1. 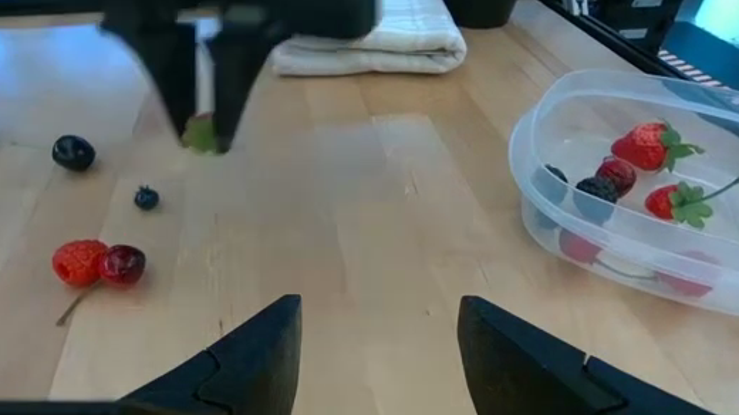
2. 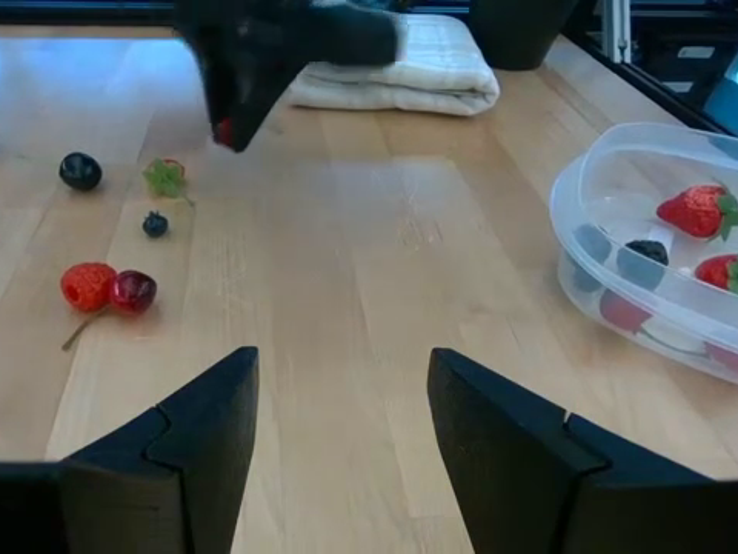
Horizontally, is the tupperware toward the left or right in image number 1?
right
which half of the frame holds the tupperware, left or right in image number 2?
right
